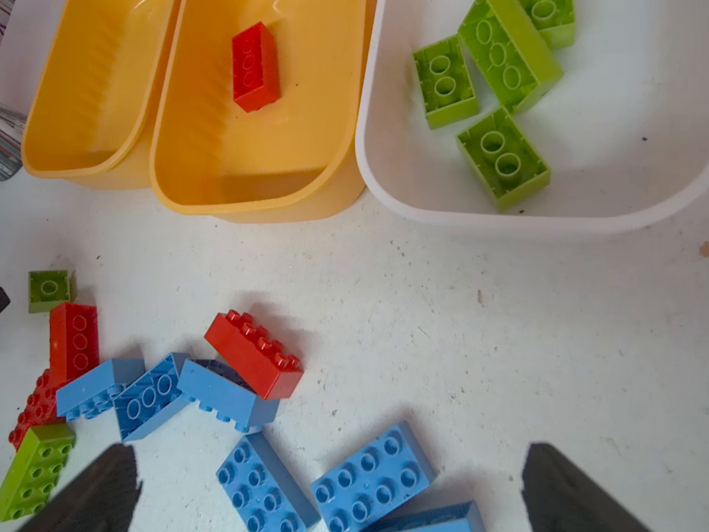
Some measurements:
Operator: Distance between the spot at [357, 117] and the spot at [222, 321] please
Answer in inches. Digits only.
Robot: 6.1
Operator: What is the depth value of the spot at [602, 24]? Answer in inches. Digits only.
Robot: 10.1
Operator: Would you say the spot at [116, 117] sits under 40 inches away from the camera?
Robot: Yes
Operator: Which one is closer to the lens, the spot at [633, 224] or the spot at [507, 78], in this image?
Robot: spot at [633, 224]
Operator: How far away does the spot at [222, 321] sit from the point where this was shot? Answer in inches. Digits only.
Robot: 11.2
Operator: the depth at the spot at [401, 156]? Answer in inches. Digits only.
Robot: 10.5
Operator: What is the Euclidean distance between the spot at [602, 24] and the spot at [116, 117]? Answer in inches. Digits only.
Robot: 17.2
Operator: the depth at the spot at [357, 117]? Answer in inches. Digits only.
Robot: 9.2
